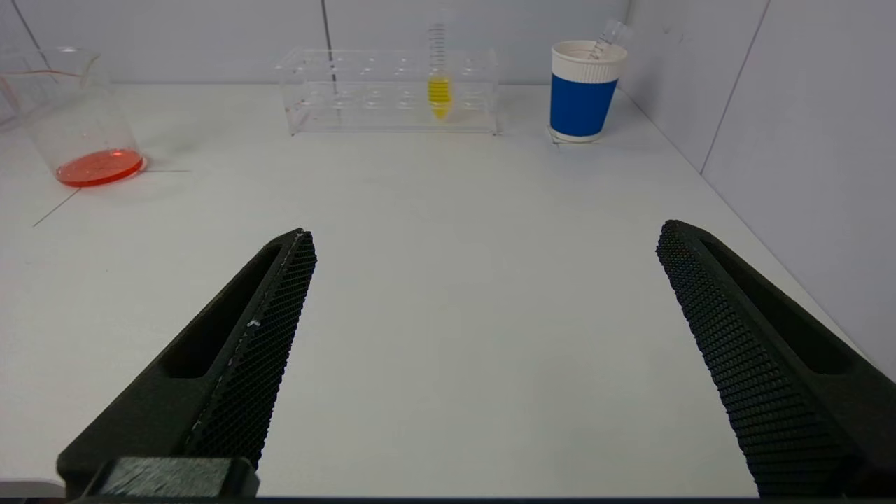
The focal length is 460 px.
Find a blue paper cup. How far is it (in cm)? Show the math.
Location: (586, 78)
Endpoints: (586, 141), (590, 40)
Size in the image = √((590 − 586)² + (141 − 40)²) = 101 px
Real size ≈ 10.9 cm
Distance = focal length × real size ÷ size in the image = 460 × 10.9 ÷ 101 = 49.6 cm
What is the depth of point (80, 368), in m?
0.26
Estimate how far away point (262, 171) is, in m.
0.45
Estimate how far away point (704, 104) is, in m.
0.44
